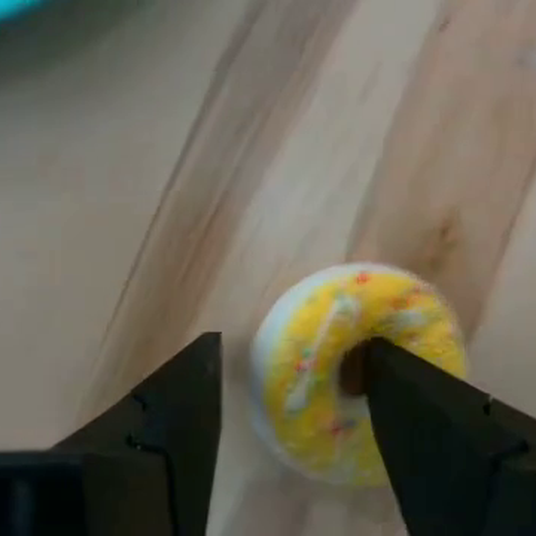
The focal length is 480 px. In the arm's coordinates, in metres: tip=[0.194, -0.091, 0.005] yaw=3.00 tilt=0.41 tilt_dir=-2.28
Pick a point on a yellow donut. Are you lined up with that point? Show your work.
Yellow donut: at (361, 371)
Going straight down, the gripper lands at: (300, 358)
Offset right in the picture ≈ 0.012 m
Offset up in the picture ≈ -0.002 m
Picture right, in the arm's axes = (cos(yaw), sin(yaw)) = (cos(3.00), sin(3.00)) = (-0.990, 0.141)
Picture up, in the arm's axes = (-sin(yaw), cos(yaw)) = (-0.141, -0.990)
Move = offset right · picture right + offset up · picture up = 0.012 · (-0.990, 0.141) + (-0.002) · (-0.141, -0.990) = (-0.012, 0.004) m
New position = tip + move = (0.194, -0.091) + (-0.012, 0.004) = (0.182, -0.087) m
Distance to move = √((-0.012)² + 0.004²) = 0.013 m
Lined up (within 0.02 m)? 0.013 < 0.02, so yes
